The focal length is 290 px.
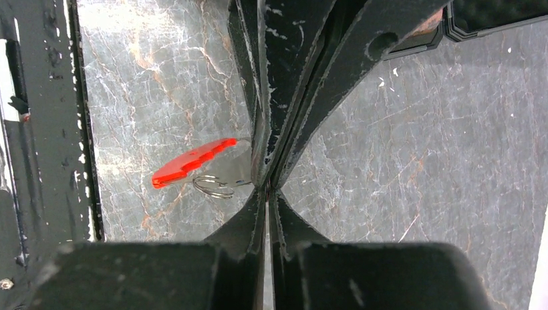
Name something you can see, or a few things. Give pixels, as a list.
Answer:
- tilted red flat strip [189,162]
- keyring [212,185]

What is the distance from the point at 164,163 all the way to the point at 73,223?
0.343ft

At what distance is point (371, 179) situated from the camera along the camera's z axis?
0.386 m

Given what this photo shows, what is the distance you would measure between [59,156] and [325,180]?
0.287 m

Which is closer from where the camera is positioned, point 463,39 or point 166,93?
point 166,93

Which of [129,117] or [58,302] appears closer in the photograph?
[58,302]

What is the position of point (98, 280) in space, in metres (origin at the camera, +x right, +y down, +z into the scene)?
(-0.019, 0.014, 0.031)

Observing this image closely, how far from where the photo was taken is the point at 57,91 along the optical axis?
26.1cm

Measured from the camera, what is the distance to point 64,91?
10.34 inches

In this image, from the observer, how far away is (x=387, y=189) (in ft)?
1.304

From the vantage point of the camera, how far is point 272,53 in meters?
0.079

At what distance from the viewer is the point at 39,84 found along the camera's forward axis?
25.6 cm

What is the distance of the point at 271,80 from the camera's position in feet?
0.286

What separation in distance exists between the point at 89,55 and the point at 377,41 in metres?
0.279

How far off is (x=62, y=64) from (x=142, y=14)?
0.280ft

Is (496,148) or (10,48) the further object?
(496,148)

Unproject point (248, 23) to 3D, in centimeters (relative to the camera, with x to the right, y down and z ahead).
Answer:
(-0.9, -4.7, 10.4)

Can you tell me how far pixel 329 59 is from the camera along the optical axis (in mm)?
83
